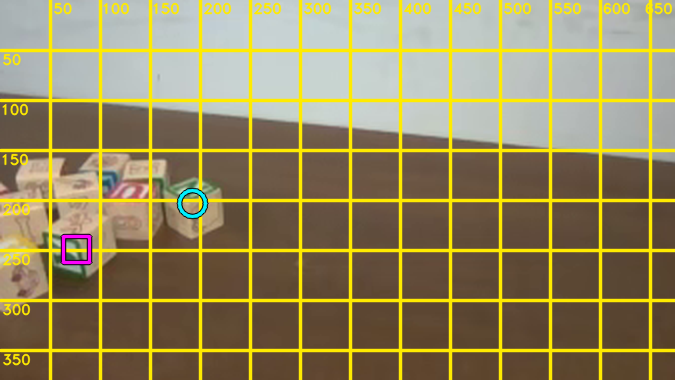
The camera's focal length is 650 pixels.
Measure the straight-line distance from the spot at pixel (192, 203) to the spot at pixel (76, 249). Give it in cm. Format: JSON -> {"value_cm": 8.1}
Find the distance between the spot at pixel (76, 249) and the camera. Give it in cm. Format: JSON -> {"value_cm": 41.4}
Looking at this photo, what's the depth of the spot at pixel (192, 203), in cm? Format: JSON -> {"value_cm": 45.7}
